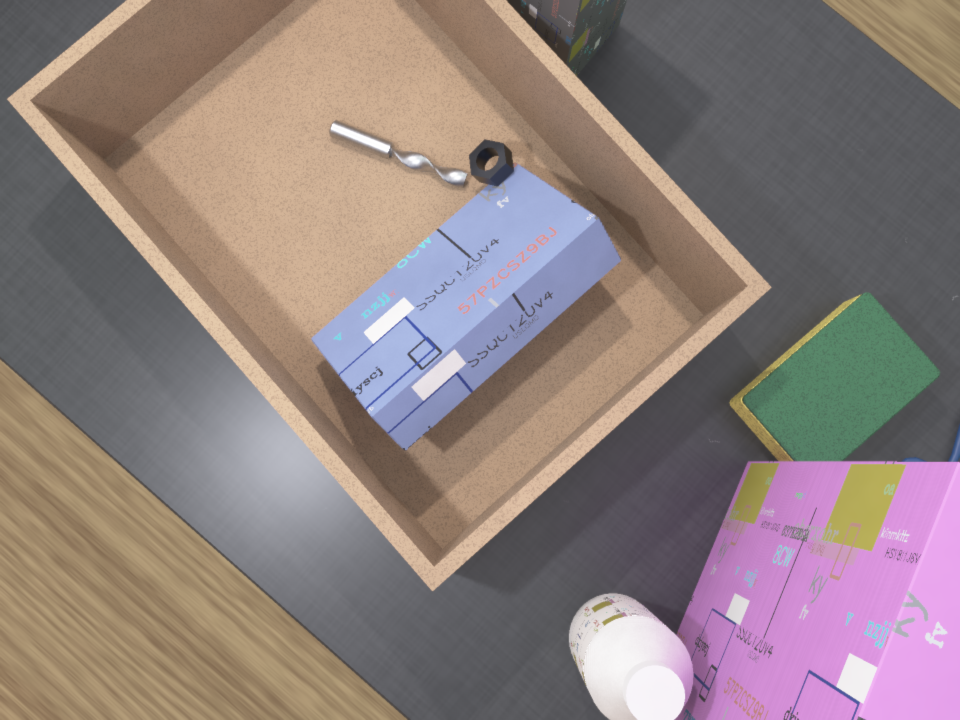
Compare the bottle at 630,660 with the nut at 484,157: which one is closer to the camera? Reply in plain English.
Weighing the bottle at 630,660 against the nut at 484,157 for camera distance, the nearer is the bottle.
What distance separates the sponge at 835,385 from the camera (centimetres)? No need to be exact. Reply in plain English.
The sponge at 835,385 has a depth from the camera of 65 cm.
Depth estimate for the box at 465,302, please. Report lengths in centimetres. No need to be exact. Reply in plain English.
The box at 465,302 has a depth from the camera of 62 cm.
